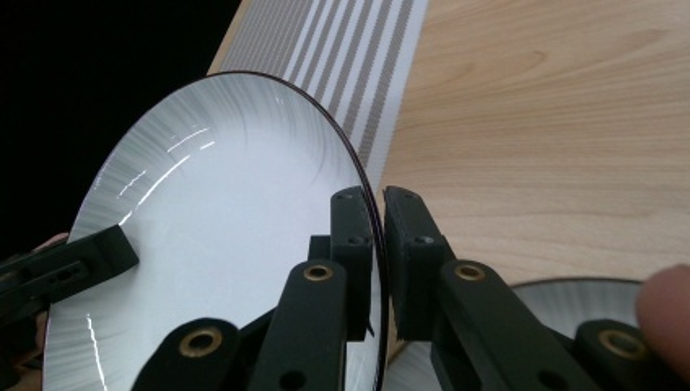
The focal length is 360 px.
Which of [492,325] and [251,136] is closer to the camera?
[492,325]

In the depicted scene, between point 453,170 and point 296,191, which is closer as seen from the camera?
point 296,191

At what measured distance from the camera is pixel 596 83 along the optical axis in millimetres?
179

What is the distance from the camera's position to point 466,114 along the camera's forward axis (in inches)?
8.52

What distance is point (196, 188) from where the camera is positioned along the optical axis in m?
0.18

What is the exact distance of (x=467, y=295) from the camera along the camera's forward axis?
63 mm

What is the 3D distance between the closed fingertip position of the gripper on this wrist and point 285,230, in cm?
5.1

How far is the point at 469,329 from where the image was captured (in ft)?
0.19

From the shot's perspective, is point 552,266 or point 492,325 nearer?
point 492,325

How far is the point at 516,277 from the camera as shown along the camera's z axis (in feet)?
0.54

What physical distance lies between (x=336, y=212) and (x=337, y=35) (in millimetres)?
291

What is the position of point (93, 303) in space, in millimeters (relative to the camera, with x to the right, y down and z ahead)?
(-126, 55, 177)

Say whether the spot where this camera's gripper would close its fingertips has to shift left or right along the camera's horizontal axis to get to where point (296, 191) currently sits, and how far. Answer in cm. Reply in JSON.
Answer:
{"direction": "left", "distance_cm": 2.9}

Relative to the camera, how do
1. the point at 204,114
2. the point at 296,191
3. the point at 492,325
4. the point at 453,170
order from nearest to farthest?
the point at 492,325 < the point at 296,191 < the point at 204,114 < the point at 453,170

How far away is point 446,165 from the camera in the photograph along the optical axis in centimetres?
21.1

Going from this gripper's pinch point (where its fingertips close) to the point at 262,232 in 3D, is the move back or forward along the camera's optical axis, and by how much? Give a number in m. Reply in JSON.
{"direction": "forward", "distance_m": 0.046}

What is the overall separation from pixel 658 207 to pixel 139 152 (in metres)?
0.24

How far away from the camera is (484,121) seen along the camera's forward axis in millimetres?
208

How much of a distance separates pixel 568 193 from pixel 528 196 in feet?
0.06

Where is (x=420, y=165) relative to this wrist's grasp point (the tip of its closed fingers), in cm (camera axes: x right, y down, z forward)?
(3.9, -2.5, 10.9)

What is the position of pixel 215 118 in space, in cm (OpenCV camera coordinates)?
(-6.3, -3.7, 17.2)

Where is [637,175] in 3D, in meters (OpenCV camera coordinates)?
(0.128, -0.009, 0.154)

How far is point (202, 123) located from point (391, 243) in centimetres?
12.9

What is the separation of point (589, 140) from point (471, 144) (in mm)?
58

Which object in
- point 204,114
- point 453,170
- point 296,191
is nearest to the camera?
point 296,191

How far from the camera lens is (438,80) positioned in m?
0.24

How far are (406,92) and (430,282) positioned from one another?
0.20m
